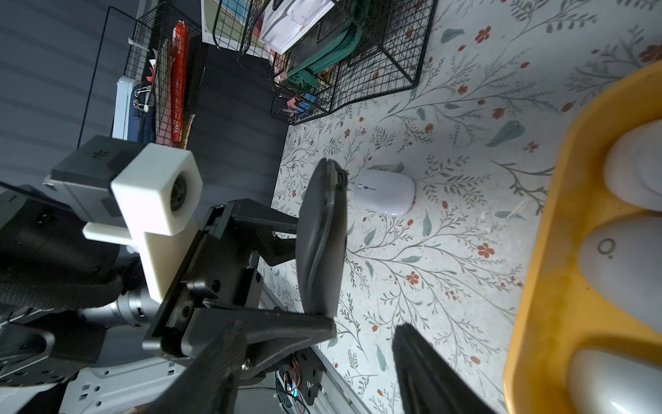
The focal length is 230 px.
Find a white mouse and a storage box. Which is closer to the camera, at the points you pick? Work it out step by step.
White mouse: pixel (384, 192), depth ≈ 32.4 cm
Storage box: pixel (559, 250), depth ≈ 16.3 cm
Depths: 16.3 < 32.4
Answer: storage box
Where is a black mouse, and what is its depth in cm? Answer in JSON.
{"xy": [321, 236], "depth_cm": 11.4}
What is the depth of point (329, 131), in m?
0.51
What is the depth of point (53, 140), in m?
0.46
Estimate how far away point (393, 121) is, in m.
0.36
